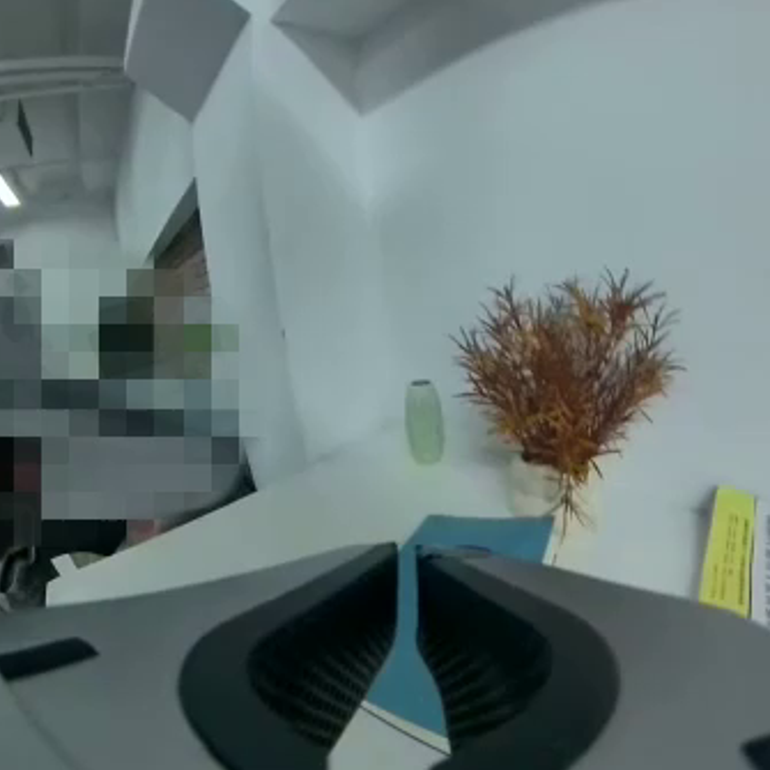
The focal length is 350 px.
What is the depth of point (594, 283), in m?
0.34
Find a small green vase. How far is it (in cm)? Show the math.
Pixel: (424, 419)
Edge pixels: (425, 380), (425, 465)
Apparent span = 465 - 380 = 85 px
Physical span ≈ 12.6 cm
Depth = focal length · physical span / apparent span = 350 · 12.6 / 85 = 51.9 cm
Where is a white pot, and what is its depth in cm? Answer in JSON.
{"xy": [534, 486], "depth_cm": 33.6}
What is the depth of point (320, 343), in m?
0.53
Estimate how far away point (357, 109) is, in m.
0.50
